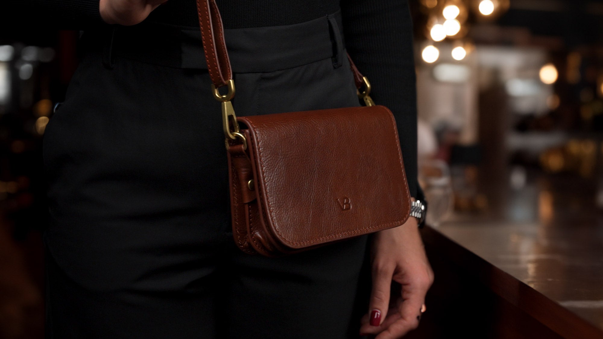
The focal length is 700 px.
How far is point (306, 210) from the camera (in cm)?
69.1
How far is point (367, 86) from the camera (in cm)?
81.2
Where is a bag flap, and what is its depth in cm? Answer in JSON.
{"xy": [328, 173], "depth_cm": 71.1}
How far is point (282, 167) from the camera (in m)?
0.680
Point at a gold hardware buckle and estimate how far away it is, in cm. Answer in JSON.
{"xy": [229, 113], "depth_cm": 67.6}
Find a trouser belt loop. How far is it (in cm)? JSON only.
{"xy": [336, 40], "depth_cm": 75.6}
